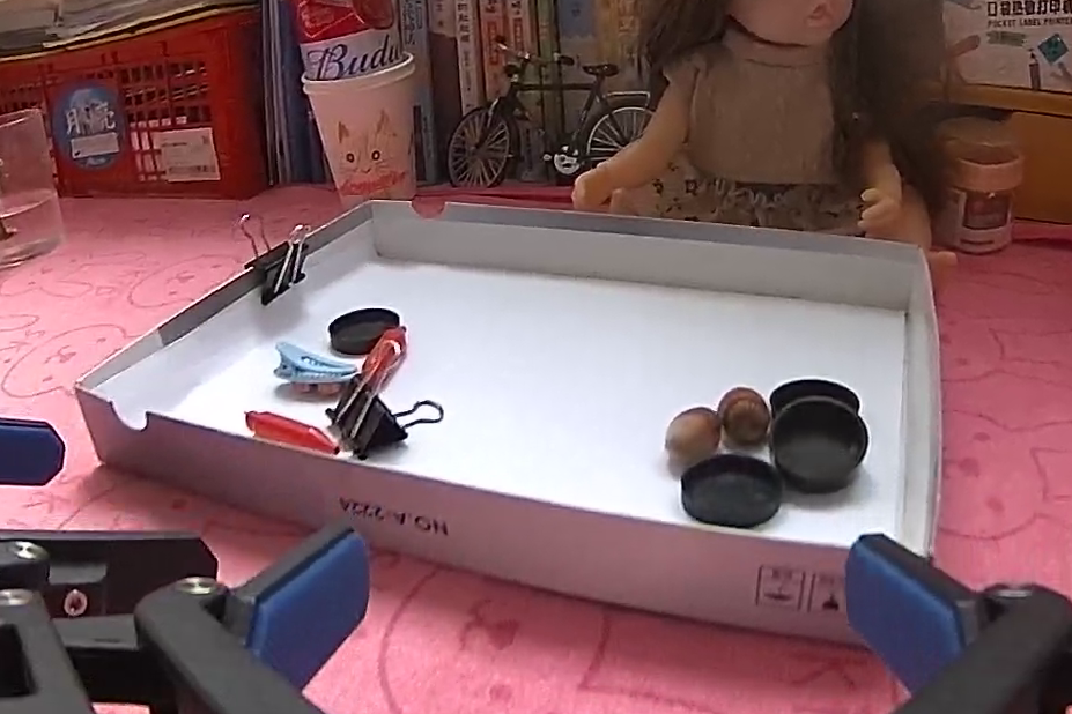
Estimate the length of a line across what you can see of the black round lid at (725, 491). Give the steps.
Real size ≈ 3.3 cm
Edge pixels: (681, 491), (781, 491)
Size in the image = 781 − 681 = 100 px
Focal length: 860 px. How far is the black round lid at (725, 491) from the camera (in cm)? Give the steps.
Distance = focal length × real size ÷ size in the image = 860 × 3.3 ÷ 100 = 28.4 cm
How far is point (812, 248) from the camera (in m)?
0.41
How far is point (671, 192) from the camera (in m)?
0.48
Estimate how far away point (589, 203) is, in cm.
44.8
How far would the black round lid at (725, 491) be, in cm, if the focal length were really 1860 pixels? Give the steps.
Distance = focal length × real size ÷ size in the image = 1860 × 3.3 ÷ 100 = 61.4 cm
